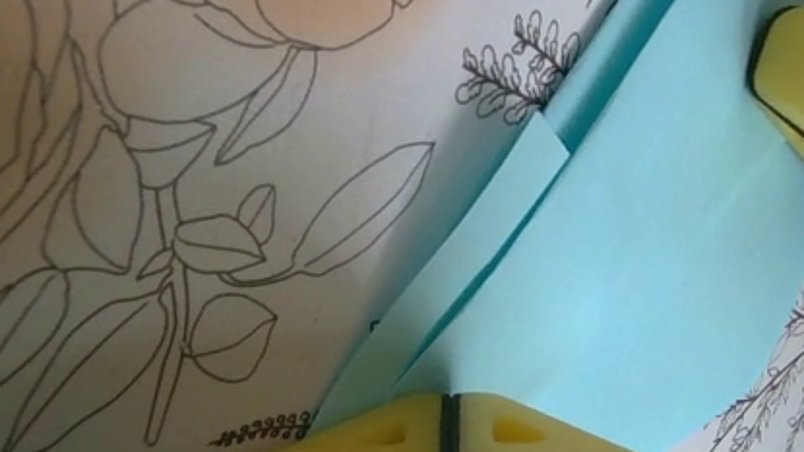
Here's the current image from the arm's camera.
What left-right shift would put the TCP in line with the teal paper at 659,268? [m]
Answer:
Right by 0.035 m
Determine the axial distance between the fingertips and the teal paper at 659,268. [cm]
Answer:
Roughly 3.4 cm
